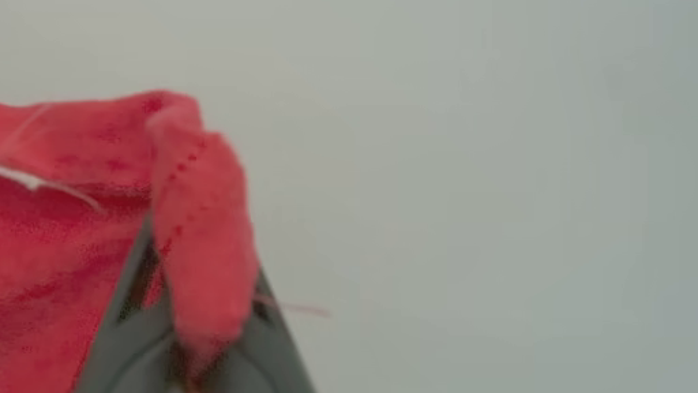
Guess how far the spot at <434, 71> is from the lens. [centimetres] Just the number.
35.5
What depth would a depth sensor at the camera report for the spot at <635, 257>? [centimetres] Just the number.
39.2
Say the depth of the spot at <441, 116>. [centimetres] Just the number.
36.2
How much distance separates the camera from the spot at <323, 358>? [centimetres] Just the number.
40.6
Give me the range from the camera to the spot at <479, 322>. [centimetres] Just the number.
40.2
What's the depth of the spot at <665, 239> in this frame? [centimetres] Just the number.
39.0
